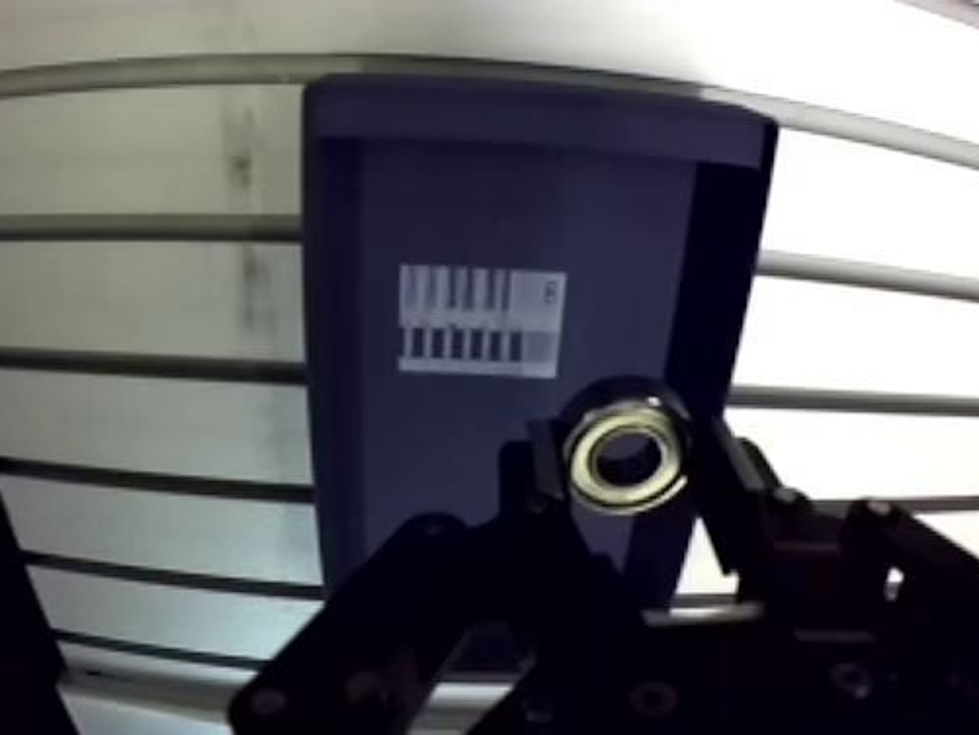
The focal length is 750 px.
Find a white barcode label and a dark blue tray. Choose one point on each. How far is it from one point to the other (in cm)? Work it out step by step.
White barcode label: pixel (479, 319), depth ≈ 23.2 cm
Dark blue tray: pixel (452, 214), depth ≈ 21.6 cm
Gap across the image ≈ 3.1 cm
Depth gap = 23.2 - 21.6 = 1.6 cm
Total distance = sqrt(gap across the image^2 + depth gap^2) = sqrt(3.1^2 + 1.6^2) = 3.5 cm
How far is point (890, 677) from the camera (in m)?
0.080
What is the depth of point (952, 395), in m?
0.263
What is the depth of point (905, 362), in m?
0.254
